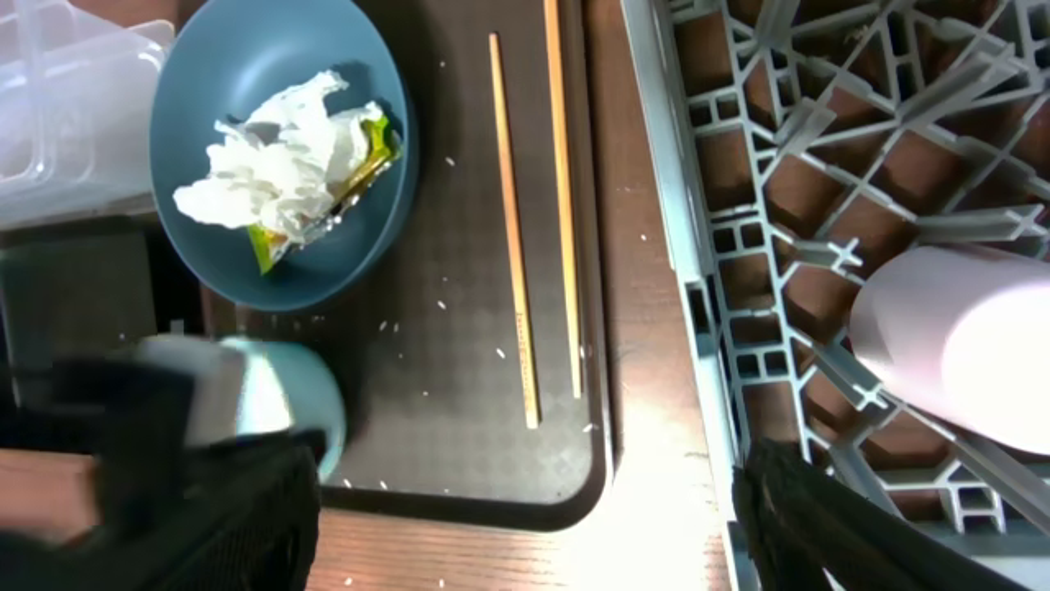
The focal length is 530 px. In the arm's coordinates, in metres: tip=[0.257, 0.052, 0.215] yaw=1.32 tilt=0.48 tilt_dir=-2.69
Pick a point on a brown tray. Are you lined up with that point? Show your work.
Brown tray: pixel (447, 460)
Where the gripper would land: (648, 329)
Error right in the image ~ -0.130 m
Error up in the image ~ -0.095 m
Image right, in the arm's axes = (cos(yaw), sin(yaw)) = (cos(1.32), sin(1.32)) = (0.248, 0.969)
Image up, in the arm's axes = (-sin(yaw), cos(yaw)) = (-0.969, 0.248)
Move = error right * image right + error up * image up = -0.130 * (0.248, 0.969) + (-0.095) * (-0.969, 0.248) = (0.060, -0.150) m
New position = tip + move = (0.257, 0.052) + (0.060, -0.150) = (0.317, -0.098) m
Length of the move = sqrt(0.060**2 + (-0.150)**2) = 0.162 m
Lined up (within 0.02 m)? 0.162 >= 0.02, so no
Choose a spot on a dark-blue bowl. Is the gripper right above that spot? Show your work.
Dark-blue bowl: pixel (253, 48)
Where the gripper would land: (648, 329)
Error right in the image ~ -0.254 m
Error up in the image ~ 0.178 m
Image right, in the arm's axes = (cos(yaw), sin(yaw)) = (cos(1.32), sin(1.32)) = (0.248, 0.969)
Image up, in the arm's axes = (-sin(yaw), cos(yaw)) = (-0.969, 0.248)
Move = error right * image right + error up * image up = -0.254 * (0.248, 0.969) + 0.178 * (-0.969, 0.248) = (-0.235, -0.202) m
New position = tip + move = (0.257, 0.052) + (-0.235, -0.202) = (0.022, -0.150) m
Length of the move = sqrt((-0.235)**2 + (-0.202)**2) = 0.310 m
Lined up (within 0.02 m)? 0.310 >= 0.02, so no
